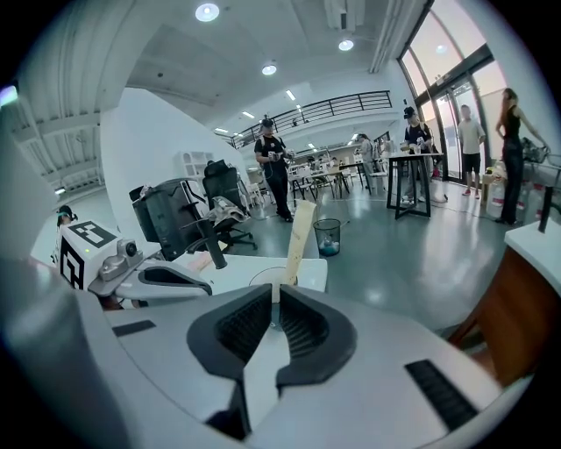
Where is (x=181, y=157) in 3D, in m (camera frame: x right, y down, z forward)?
(-2.016, -1.330, 2.246)

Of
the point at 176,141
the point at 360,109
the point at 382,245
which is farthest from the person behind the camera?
the point at 360,109

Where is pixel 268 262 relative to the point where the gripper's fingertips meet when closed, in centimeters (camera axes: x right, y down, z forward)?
(-2.4, 7.5, 29.0)

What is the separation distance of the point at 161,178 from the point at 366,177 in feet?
13.78

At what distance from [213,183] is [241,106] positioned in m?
5.88

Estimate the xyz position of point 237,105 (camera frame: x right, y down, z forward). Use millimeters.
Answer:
(-1859, -5291, 4790)

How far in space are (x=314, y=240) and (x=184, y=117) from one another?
12.957 feet

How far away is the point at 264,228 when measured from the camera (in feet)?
7.16

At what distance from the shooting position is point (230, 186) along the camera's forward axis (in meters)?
1.57

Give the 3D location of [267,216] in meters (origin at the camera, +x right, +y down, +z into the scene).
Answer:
(-0.233, -0.107, 2.823)

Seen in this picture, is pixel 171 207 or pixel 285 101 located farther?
pixel 285 101

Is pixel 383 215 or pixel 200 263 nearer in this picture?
pixel 200 263

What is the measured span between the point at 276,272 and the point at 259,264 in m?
0.20

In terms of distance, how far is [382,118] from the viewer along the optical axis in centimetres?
349.2

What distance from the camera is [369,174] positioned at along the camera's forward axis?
251.3cm

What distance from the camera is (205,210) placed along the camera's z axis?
164.2 cm

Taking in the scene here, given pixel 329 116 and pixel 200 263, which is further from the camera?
pixel 329 116

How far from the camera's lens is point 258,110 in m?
5.14

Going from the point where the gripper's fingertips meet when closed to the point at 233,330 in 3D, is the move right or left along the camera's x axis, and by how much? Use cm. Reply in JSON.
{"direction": "left", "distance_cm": 2.2}

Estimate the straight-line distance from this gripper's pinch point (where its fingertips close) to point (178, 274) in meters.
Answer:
0.12

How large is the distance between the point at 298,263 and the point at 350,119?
6210 millimetres

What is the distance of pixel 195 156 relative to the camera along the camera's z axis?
259.4cm

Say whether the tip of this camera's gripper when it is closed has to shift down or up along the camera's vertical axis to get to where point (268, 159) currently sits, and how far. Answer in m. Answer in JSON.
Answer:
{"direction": "up", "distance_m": 0.938}

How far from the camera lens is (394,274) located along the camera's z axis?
2.290ft

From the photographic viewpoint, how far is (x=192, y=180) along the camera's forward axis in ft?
5.00

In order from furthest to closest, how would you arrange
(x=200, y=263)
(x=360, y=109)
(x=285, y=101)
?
(x=285, y=101)
(x=360, y=109)
(x=200, y=263)

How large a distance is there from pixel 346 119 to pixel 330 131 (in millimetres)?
803
